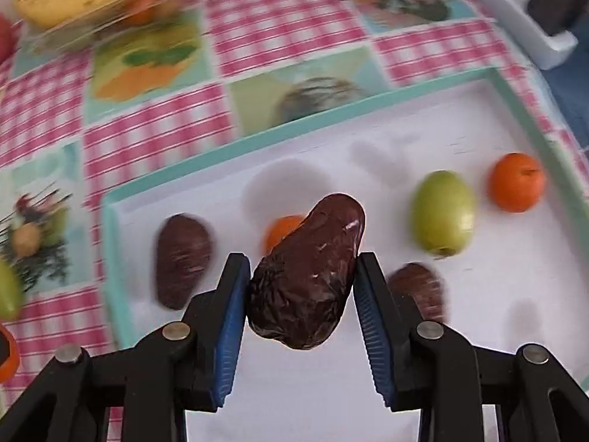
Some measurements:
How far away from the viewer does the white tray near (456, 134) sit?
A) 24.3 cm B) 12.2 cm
A) 24.3 cm
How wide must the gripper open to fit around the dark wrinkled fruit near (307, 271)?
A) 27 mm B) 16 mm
A) 27 mm
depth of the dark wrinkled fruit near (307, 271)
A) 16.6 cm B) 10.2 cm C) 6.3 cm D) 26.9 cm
B) 10.2 cm
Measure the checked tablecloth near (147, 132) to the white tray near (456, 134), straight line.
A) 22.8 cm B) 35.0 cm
A) 22.8 cm
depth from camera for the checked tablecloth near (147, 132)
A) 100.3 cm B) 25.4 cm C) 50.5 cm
B) 25.4 cm
